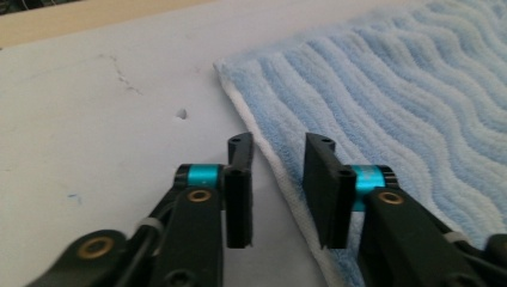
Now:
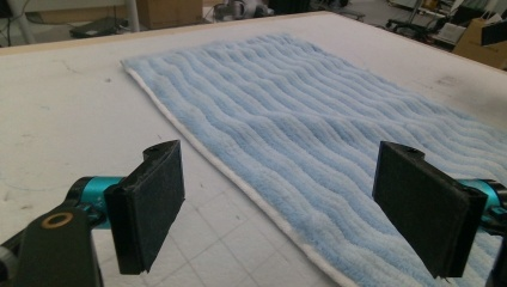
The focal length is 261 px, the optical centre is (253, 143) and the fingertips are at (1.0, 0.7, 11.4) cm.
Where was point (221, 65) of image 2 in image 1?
[398, 77]
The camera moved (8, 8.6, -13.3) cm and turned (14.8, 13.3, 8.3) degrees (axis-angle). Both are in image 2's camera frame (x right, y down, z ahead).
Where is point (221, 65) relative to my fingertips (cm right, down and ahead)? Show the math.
In image 1: (398, 77)
Lens distortion: small
Without the rotation = (398, 77) rotated by (-14.8, -13.3, -8.3) degrees = (318, 135)
Parallax in x = 318 - 221 = 97 px
Pixels from centre = 318 - 253 = 65 px
Depth = (focal length * move right - pixels from centre * move ahead) / parallax = (261 * 8 - 65 * (-13.3)) / 97 = (2088 - (-864.5)) / 97 = 2952.5 / 97 = 30.4 cm
Right of the camera = (x - centre x) * depth / focal length = (221 - 253) * 30.4 / 261 = -3.7 cm
Down from the camera = (y - centre y) * depth / focal length = (65 - 143) * 30.4 / 261 = -9.1 cm
Offset = (right, down, depth) - fingertips = (-3.7, -9.1, 30.4) - (1.0, 0.7, 11.4) = (-4.7, -9.8, 19.0) cm
Between the fingers? no
